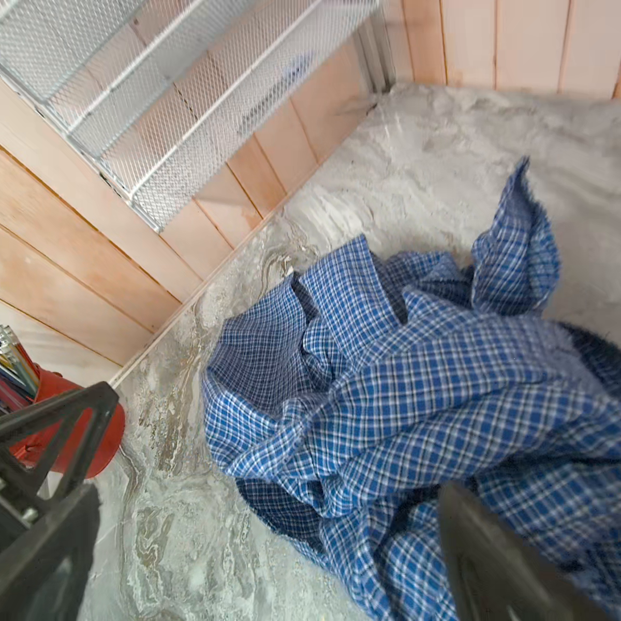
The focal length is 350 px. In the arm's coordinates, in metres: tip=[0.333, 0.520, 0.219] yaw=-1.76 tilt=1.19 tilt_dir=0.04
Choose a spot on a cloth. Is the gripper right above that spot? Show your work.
Cloth: pixel (396, 378)
Where the gripper would land: (355, 534)
Error right in the picture: about 0.033 m
Error up in the picture: about 0.054 m
Picture right, in the arm's axes = (cos(yaw), sin(yaw)) = (cos(-1.76), sin(-1.76)) = (-0.188, -0.982)
Picture up, in the arm's axes = (-sin(yaw), cos(yaw)) = (0.982, -0.188)
Move = error right * picture right + error up * picture up = 0.033 * (-0.188, -0.982) + 0.054 * (0.982, -0.188) = (0.047, -0.043) m
Target = tip + move = (0.333, 0.520) + (0.047, -0.043) = (0.380, 0.477) m
Distance to move = sqrt(0.047^2 + (-0.043)^2) = 0.064 m
Lined up (within 0.02 m)? 0.064 >= 0.02, so no
